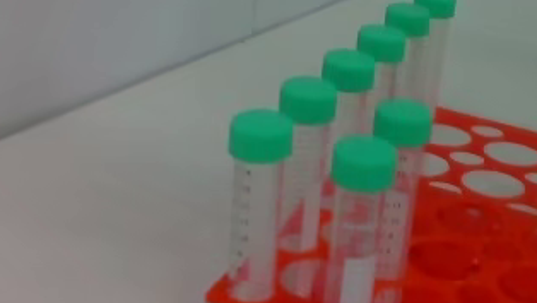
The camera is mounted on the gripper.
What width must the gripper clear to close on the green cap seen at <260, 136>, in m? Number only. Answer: 0.02
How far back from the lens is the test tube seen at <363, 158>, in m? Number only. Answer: 0.34
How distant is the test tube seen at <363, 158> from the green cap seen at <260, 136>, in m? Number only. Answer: 0.04
